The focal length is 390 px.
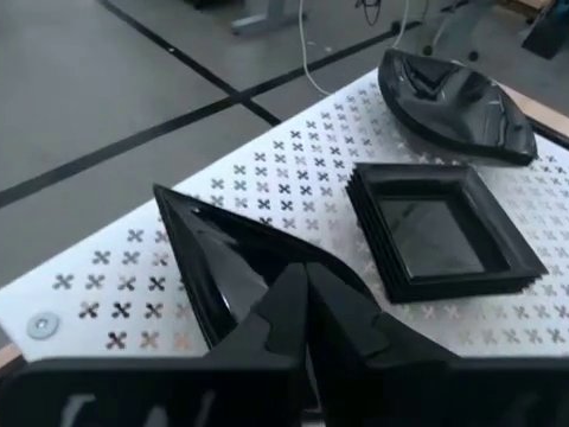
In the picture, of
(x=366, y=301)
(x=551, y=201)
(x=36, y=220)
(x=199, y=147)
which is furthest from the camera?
(x=199, y=147)

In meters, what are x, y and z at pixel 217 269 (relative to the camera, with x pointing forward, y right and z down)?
(0.122, -0.022, 0.018)

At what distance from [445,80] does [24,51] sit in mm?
2252

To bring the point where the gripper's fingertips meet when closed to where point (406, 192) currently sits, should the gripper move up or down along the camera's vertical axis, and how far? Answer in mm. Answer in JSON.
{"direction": "up", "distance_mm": 30}

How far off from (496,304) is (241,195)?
12.4 cm

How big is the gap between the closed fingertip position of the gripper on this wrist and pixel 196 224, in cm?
4.4

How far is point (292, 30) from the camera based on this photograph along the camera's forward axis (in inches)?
102.03

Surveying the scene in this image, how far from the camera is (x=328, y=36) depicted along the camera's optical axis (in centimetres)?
260.8

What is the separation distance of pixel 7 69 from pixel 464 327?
2.21 m

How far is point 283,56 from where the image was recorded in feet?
7.59

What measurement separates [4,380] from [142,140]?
4.883 ft

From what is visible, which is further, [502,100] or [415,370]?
[502,100]

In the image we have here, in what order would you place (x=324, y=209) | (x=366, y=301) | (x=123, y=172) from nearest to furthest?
(x=366, y=301) < (x=324, y=209) < (x=123, y=172)

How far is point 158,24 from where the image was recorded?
2.30 m

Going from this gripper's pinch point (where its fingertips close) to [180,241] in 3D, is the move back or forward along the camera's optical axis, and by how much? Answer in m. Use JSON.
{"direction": "forward", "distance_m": 0.018}

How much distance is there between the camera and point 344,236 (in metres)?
0.18

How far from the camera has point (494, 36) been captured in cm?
308.6

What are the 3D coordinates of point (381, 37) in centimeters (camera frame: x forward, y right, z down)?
(274.4, 68.2, -124.7)

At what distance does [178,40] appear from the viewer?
2.21m

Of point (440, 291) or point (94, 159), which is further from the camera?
point (94, 159)

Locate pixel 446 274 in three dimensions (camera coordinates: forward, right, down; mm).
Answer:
(148, 62, 23)

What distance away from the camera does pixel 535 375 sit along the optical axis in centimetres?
3.5

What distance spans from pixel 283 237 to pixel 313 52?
8.202ft

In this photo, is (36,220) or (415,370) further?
(36,220)

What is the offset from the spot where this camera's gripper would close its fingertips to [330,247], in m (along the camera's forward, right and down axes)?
(0.062, 0.014, -0.005)

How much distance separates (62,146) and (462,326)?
1654 mm

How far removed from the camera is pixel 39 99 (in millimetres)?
1643
